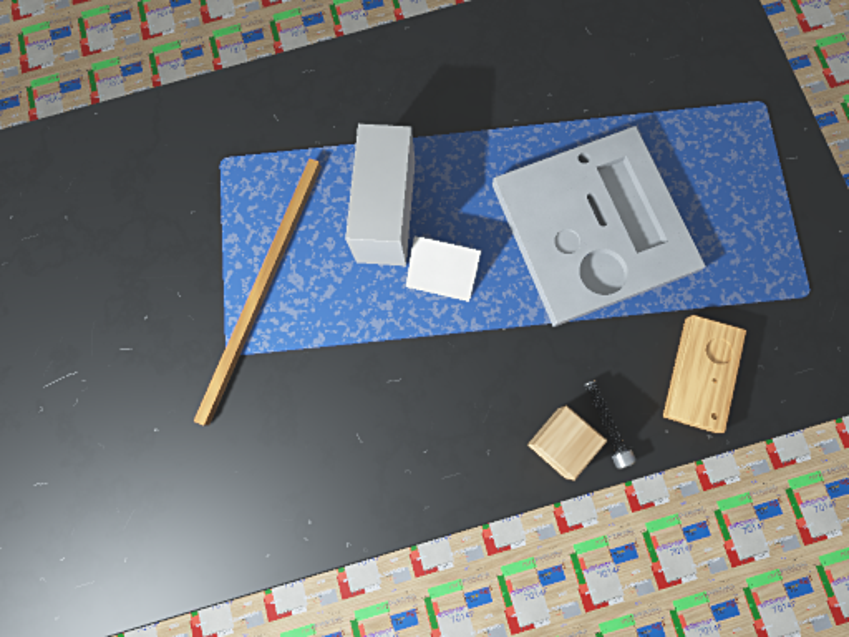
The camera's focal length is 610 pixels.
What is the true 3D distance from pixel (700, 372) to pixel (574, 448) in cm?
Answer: 14.2 centimetres
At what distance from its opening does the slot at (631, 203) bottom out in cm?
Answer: 1.1 centimetres
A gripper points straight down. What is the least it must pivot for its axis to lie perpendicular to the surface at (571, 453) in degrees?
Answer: 0°
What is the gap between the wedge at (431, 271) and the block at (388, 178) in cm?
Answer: 0.5 centimetres
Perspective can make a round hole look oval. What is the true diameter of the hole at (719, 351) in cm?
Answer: 2.5 centimetres
